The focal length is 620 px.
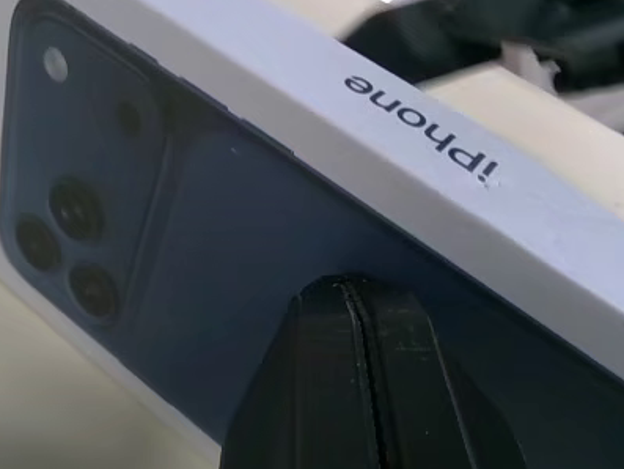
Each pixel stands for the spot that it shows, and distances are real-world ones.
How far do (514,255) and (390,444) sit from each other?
3.9cm

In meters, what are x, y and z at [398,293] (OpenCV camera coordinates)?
(0.012, 0.009, 0.089)

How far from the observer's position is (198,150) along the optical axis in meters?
0.104

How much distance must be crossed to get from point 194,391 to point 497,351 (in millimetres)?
69

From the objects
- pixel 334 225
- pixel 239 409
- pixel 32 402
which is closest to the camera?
pixel 239 409

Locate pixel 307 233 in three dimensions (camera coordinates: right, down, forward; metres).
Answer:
(-0.001, 0.000, 0.100)

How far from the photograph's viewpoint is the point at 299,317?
0.080 m

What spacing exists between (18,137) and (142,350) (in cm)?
5.2

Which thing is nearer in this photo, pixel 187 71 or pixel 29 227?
pixel 187 71

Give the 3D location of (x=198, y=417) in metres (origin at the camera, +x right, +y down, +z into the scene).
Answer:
(-0.025, 0.041, 0.136)

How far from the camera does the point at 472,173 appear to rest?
0.096 meters

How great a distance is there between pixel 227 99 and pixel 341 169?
0.022 meters

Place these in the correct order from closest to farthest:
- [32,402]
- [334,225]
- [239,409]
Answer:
1. [239,409]
2. [334,225]
3. [32,402]

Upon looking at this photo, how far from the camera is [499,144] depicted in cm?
10.5

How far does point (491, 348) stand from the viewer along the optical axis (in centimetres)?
9.4

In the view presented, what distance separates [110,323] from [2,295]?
0.108ft

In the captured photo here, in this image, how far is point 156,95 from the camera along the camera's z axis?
10.3cm

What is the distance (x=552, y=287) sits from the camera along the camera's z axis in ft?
0.285

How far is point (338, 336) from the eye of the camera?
7.5 cm

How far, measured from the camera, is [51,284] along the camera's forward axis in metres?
0.143

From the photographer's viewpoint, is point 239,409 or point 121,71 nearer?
point 239,409

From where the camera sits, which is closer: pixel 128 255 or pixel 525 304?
pixel 525 304
